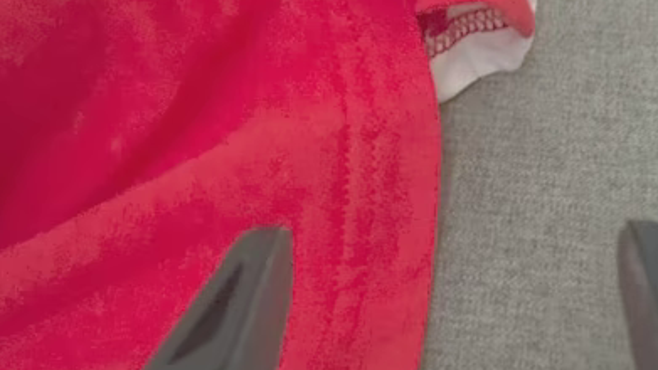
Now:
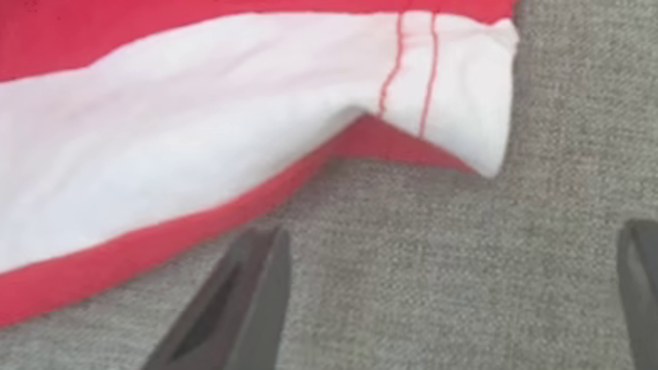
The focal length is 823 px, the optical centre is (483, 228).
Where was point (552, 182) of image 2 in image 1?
out of view
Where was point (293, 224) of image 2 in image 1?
out of view
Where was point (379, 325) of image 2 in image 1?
out of view
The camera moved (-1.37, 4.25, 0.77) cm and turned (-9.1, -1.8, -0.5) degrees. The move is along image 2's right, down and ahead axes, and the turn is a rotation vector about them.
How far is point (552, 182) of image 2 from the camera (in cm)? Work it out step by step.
Match in image 1: out of view, so can't triangulate
Estimated depth ≈ 14.1 cm
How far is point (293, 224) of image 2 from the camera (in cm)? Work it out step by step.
Match in image 1: out of view, so can't triangulate
Estimated depth ≈ 14.1 cm
